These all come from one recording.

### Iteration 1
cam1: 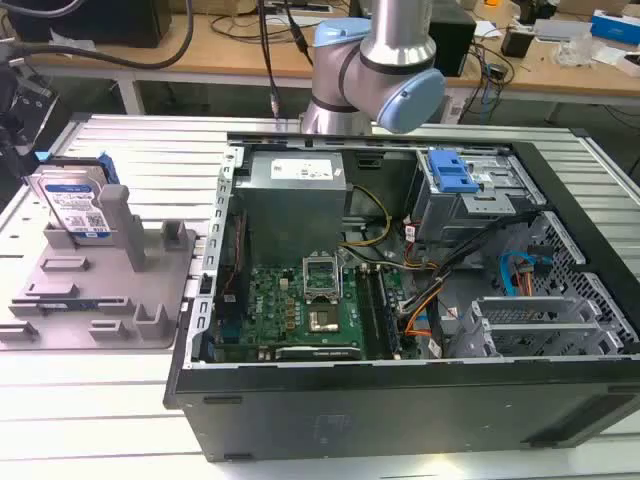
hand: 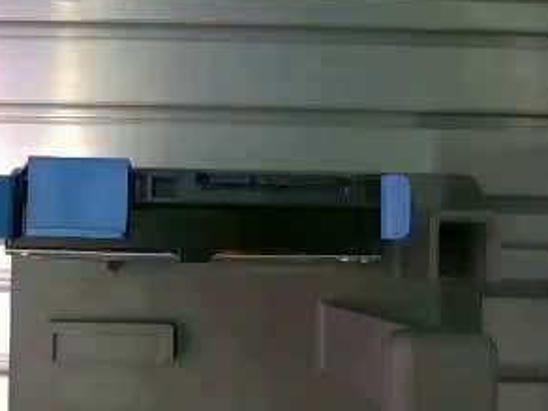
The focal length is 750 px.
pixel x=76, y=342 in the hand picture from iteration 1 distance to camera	0.32 metres
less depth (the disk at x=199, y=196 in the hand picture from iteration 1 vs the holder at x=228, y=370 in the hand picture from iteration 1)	the disk

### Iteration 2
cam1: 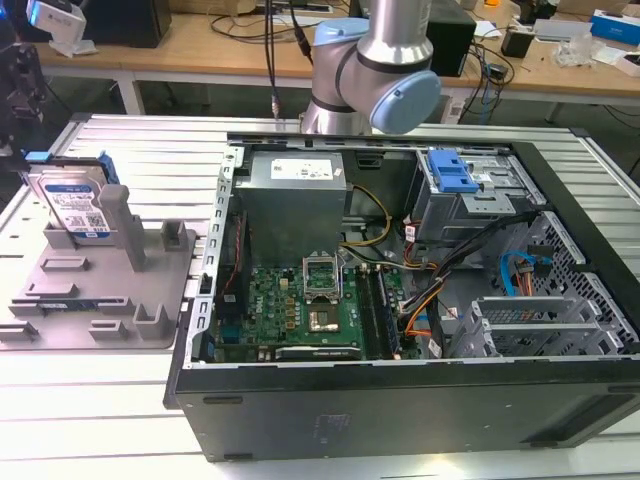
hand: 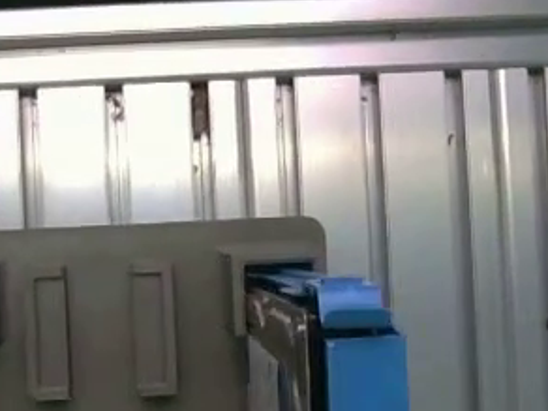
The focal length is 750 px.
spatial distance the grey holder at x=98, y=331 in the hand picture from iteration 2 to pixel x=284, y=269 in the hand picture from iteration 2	0.09 metres
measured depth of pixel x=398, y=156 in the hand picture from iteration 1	0.37 metres
